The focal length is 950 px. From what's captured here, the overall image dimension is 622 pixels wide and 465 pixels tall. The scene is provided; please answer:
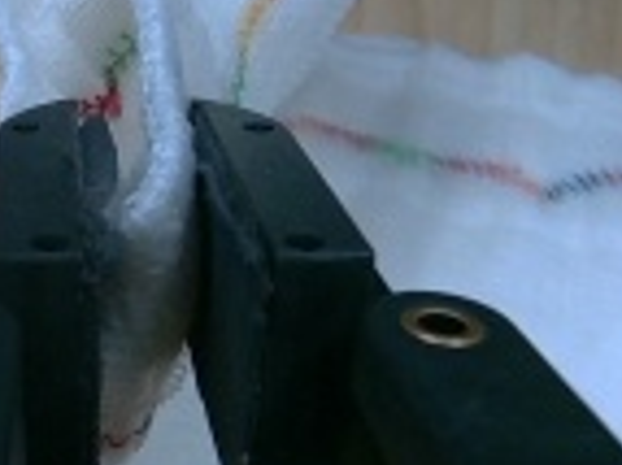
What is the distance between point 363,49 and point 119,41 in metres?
0.136

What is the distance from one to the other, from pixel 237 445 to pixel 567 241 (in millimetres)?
139

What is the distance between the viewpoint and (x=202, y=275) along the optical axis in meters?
0.099

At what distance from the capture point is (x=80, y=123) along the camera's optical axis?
0.335 feet

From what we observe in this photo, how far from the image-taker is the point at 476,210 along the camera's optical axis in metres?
0.215

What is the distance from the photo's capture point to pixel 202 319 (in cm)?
9.9

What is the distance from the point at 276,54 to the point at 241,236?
0.049 m

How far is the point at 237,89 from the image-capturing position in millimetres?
121

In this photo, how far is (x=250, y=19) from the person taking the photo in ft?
0.399

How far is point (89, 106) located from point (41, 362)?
0.039 meters

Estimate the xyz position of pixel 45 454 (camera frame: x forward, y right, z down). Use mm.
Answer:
(81, -23, 20)

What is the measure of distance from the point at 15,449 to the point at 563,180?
17.6 cm

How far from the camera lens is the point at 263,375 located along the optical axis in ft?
0.269

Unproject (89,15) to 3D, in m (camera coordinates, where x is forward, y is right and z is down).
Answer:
(0.108, -0.026, -0.026)

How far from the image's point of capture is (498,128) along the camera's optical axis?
22.9 centimetres

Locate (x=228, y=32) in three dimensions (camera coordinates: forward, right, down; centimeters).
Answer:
(11.8, -1.1, -2.5)

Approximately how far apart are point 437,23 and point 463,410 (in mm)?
190

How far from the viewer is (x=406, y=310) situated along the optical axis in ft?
0.266
